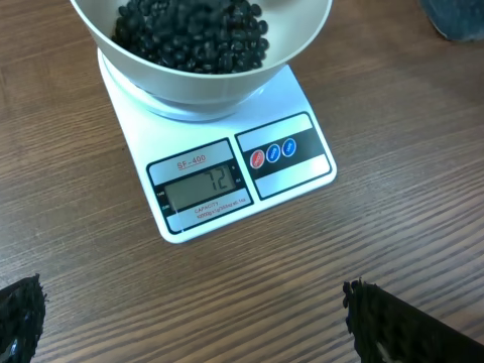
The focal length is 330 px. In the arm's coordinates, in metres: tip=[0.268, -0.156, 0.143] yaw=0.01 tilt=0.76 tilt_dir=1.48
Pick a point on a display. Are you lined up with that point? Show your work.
Display: pixel (210, 183)
Where the gripper would land, going straight down: (182, 289)
Gap right in the picture ≈ 0.019 m
Gap up in the picture ≈ 0.077 m
Picture right, in the arm's axes = (cos(yaw), sin(yaw)) = (cos(0.01), sin(0.01)) = (1.000, 0.010)
Picture up, in the arm's axes = (-sin(yaw), cos(yaw)) = (-0.010, 1.000)
Move = gap right * picture right + gap up * picture up = 0.019 * (1.000, 0.010) + 0.077 * (-0.010, 1.000) = (0.018, 0.077) m
Target = tip + move = (0.268, -0.156) + (0.018, 0.077) = (0.286, -0.079) m
Length of the move = sqrt(0.018^2 + 0.077^2) = 0.079 m
Lined up (within 0.02 m)? 0.079 >= 0.02, so no
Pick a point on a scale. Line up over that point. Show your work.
Scale: pixel (224, 166)
Where the gripper would land, going straight down: (182, 289)
Gap right in the picture ≈ 0.030 m
Gap up in the picture ≈ 0.090 m
Picture right, in the arm's axes = (cos(yaw), sin(yaw)) = (cos(0.01), sin(0.01)) = (1.000, 0.010)
Picture up, in the arm's axes = (-sin(yaw), cos(yaw)) = (-0.010, 1.000)
Move = gap right * picture right + gap up * picture up = 0.030 * (1.000, 0.010) + 0.090 * (-0.010, 1.000) = (0.029, 0.090) m
Target = tip + move = (0.268, -0.156) + (0.029, 0.090) = (0.297, -0.066) m
Length of the move = sqrt(0.029^2 + 0.090^2) = 0.095 m
Already lined up (within 0.02 m)? 0.095 >= 0.02, so no
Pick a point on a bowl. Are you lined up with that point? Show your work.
Bowl: pixel (295, 16)
Where the gripper would land, going straight down: (182, 289)
Gap right in the picture ≈ 0.075 m
Gap up in the picture ≈ 0.189 m
Picture right, in the arm's axes = (cos(yaw), sin(yaw)) = (cos(0.01), sin(0.01)) = (1.000, 0.010)
Picture up, in the arm's axes = (-sin(yaw), cos(yaw)) = (-0.010, 1.000)
Move = gap right * picture right + gap up * picture up = 0.075 * (1.000, 0.010) + 0.189 * (-0.010, 1.000) = (0.073, 0.190) m
Target = tip + move = (0.268, -0.156) + (0.073, 0.190) = (0.341, 0.034) m
Length of the move = sqrt(0.073^2 + 0.190^2) = 0.204 m
Lined up (within 0.02 m)? 0.204 >= 0.02, so no
